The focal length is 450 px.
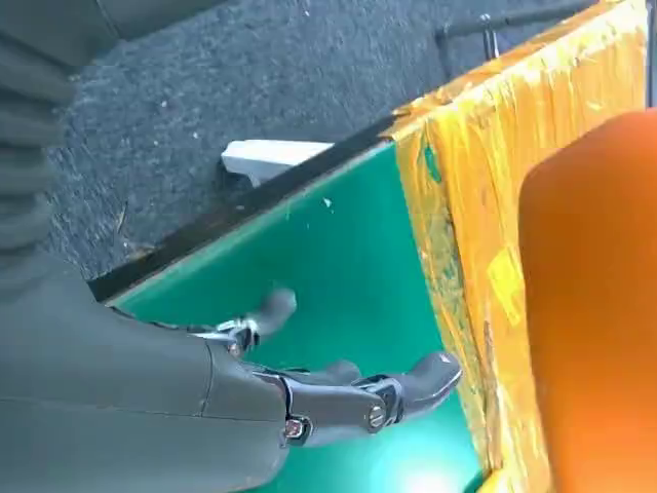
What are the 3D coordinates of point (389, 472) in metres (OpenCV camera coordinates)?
(0.046, 0.168, 0.325)

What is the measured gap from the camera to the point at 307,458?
267 millimetres

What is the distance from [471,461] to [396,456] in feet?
0.375

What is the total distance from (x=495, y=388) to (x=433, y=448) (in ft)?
0.269

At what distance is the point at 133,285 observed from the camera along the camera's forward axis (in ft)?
0.614

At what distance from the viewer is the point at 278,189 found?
23.3 cm

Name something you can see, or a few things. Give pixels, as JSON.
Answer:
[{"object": "green mat", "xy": [347, 258]}, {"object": "bottle", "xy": [655, 298]}]

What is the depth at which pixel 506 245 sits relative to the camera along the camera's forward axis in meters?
0.342

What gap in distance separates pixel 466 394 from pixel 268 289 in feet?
0.735

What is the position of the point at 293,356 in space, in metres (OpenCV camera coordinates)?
(-0.019, 0.061, 0.247)

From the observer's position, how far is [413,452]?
13.29 inches

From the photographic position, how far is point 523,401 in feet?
1.404

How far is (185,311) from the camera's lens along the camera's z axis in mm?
200

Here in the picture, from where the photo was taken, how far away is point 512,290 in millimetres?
362
